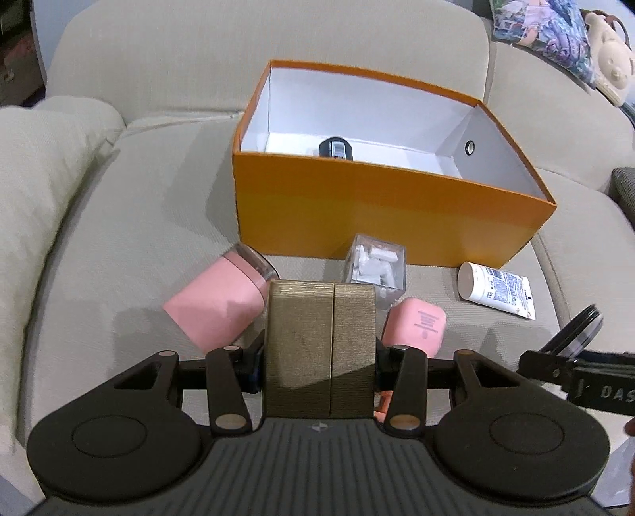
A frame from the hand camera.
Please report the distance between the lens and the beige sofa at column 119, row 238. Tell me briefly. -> Close to 0.282 metres.
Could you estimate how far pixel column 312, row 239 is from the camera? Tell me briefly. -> Roughly 0.265 metres from the viewpoint.
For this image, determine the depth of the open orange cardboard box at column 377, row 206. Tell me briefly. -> The open orange cardboard box at column 377, row 206 sits about 0.229 metres away.
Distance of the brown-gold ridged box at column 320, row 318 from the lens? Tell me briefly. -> About 0.105 metres from the camera.
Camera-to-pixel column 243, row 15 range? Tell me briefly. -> About 0.375 metres from the camera.
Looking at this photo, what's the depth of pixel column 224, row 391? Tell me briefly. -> About 0.073 metres from the camera.
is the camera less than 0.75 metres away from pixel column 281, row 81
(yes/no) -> yes
